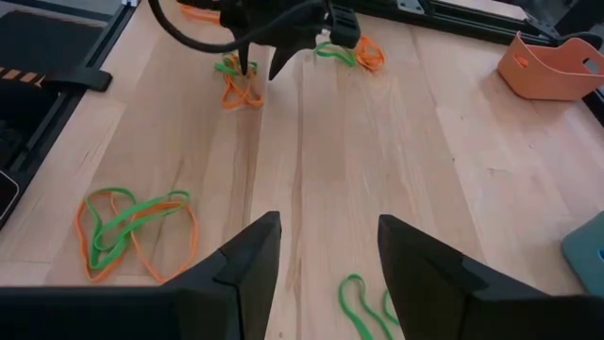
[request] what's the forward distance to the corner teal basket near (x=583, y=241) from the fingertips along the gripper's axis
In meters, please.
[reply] around 0.163 m
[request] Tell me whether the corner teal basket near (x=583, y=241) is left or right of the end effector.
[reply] right
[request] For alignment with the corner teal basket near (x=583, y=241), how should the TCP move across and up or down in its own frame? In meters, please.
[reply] right by 0.267 m, then down by 0.116 m
